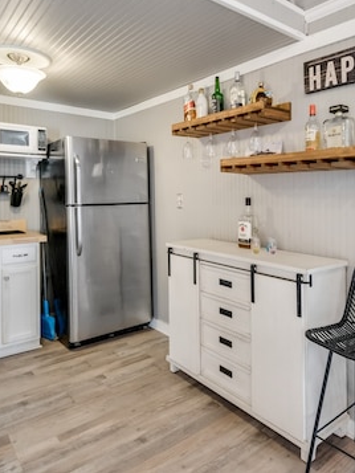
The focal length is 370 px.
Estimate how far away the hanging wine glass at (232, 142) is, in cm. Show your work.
Edges: (231, 131), (232, 157)
Actual span ≈ 19.2 cm
Apparent span = √((232 − 231)² + (157 − 131)²) = 26 px
Depth = focal length × actual span ÷ apparent span = 370 × 19.2 ÷ 26 = 273.2 cm
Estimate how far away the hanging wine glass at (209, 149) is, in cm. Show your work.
Edges: (208, 135), (208, 167)
Actual span ≈ 26.2 cm
Apparent span = 167 − 135 = 32 px
Depth = focal length × actual span ÷ apparent span = 370 × 26.2 ÷ 32 = 302.9 cm
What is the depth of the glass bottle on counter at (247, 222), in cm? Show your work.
Edges: (246, 196), (246, 248)
Actual span ≈ 34.9 cm
Apparent span = 248 − 196 = 52 px
Depth = focal length × actual span ÷ apparent span = 370 × 34.9 ÷ 52 = 248.3 cm
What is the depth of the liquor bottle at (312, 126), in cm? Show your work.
Edges: (312, 103), (312, 150)
Actual span ≈ 26.0 cm
Apparent span = 150 − 103 = 47 px
Depth = focal length × actual span ÷ apparent span = 370 × 26.0 ÷ 47 = 204.7 cm
